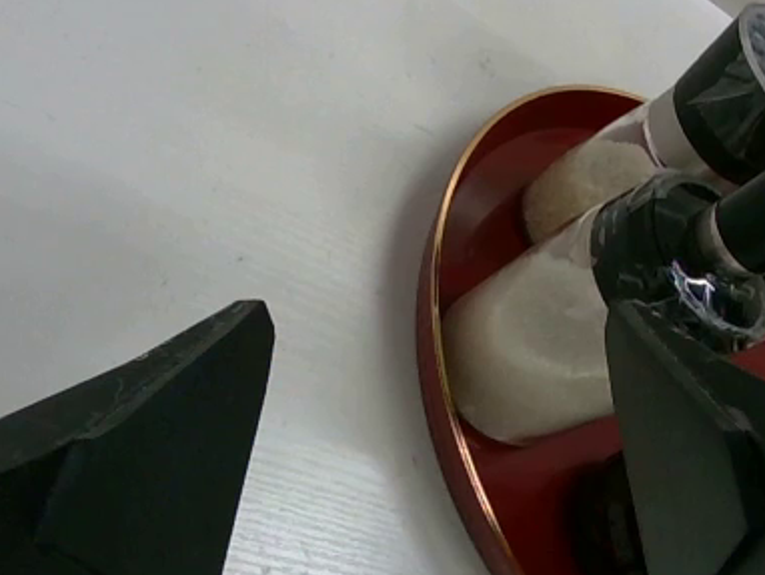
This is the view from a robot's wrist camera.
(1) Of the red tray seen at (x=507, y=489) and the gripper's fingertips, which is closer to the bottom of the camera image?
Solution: The red tray seen at (x=507, y=489).
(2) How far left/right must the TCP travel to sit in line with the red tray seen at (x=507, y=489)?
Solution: 2.2 cm to the right.
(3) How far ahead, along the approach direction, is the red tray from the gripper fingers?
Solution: 2.7 cm.
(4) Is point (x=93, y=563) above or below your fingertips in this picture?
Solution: Below.
